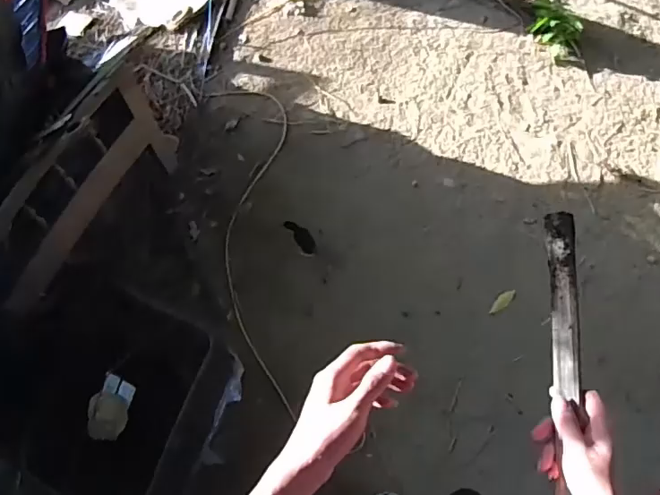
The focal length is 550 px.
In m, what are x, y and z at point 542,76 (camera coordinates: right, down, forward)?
(0.726, -0.623, 1.796)

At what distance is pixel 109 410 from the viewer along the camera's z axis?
3.809ft

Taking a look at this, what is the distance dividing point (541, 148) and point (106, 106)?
133.3 centimetres

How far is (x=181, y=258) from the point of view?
1.616 meters

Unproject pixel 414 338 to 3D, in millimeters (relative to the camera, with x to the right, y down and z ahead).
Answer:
(234, 256, 1524)

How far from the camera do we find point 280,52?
77.62 inches

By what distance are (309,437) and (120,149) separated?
119.6 cm

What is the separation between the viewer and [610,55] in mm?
1895

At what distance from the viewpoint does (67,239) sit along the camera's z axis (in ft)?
4.443

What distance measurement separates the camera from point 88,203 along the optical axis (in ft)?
4.558

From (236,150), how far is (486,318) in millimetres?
966

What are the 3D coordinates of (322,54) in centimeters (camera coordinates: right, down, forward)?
(-5.2, -69.5, 192.8)

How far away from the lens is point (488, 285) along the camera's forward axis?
1586 millimetres

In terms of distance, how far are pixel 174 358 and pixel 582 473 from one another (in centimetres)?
104.7

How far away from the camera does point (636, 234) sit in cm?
156.2

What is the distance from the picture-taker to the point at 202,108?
6.228ft
